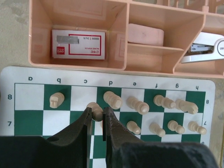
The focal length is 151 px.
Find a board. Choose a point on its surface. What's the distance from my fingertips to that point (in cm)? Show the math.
Where the fingertips would meet: at (100, 111), depth ≈ 14.8 cm
Board: at (27, 119), depth ≈ 20.8 cm
Ahead = object depth - fingertip depth = 20.8 - 14.8 = 6.0 cm
Right of the fingertips ≈ -10.4 cm
Down from the fingertips ≈ 2.2 cm
Total distance = √(ahead² + right² + down²) = √(6.0² + (-10.4)² + 2.2²) = 12.2 cm
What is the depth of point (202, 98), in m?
0.254
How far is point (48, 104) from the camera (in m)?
0.211
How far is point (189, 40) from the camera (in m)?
0.166
